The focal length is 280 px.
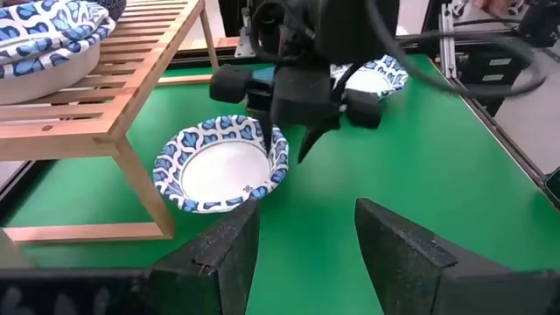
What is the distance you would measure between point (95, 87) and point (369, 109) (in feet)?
0.930

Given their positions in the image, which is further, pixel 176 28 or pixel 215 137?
pixel 215 137

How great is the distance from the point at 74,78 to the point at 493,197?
497mm

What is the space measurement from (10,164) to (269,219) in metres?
0.412

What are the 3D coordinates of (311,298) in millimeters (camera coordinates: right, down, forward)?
(29, 140, 286)

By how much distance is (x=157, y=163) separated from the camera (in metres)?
0.380

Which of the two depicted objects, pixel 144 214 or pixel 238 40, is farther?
pixel 238 40

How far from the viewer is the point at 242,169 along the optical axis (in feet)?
1.369

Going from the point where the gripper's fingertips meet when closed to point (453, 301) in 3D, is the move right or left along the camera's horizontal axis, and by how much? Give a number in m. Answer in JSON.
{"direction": "right", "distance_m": 0.023}

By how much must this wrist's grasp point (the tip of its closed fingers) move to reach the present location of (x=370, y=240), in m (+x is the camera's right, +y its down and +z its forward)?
(0.018, 0.007, -0.018)

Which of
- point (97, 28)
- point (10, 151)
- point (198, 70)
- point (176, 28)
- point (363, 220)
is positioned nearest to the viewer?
point (363, 220)

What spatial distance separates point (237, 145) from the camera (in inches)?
17.61

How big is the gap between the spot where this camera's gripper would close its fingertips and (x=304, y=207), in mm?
260

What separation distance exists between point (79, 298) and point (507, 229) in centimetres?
41.3

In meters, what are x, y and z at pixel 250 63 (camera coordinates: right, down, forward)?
(-0.074, -0.228, 0.663)

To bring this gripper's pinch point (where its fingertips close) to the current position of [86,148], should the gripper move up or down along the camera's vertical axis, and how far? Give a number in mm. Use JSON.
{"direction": "up", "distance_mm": 29}

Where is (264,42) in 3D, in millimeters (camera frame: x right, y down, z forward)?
(-40, -264, 633)

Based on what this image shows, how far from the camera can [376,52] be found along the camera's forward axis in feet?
0.676

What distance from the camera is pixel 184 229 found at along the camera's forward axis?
35.4 centimetres

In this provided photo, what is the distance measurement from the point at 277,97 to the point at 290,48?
0.062 meters

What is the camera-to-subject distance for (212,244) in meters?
0.069

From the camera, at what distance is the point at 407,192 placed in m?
0.372

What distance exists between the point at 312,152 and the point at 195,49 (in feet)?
1.524

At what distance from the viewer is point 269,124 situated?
1.081 feet

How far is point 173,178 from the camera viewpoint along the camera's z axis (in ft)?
1.262

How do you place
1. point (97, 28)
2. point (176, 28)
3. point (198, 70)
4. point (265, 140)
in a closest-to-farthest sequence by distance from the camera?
point (97, 28), point (265, 140), point (176, 28), point (198, 70)

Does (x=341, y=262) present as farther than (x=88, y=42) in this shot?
Yes
